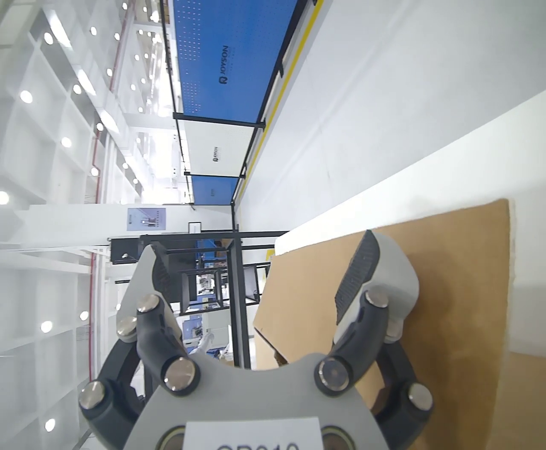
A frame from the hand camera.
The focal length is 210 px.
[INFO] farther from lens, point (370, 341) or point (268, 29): point (268, 29)
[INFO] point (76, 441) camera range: 3.36 m
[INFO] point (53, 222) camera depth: 3.12 m
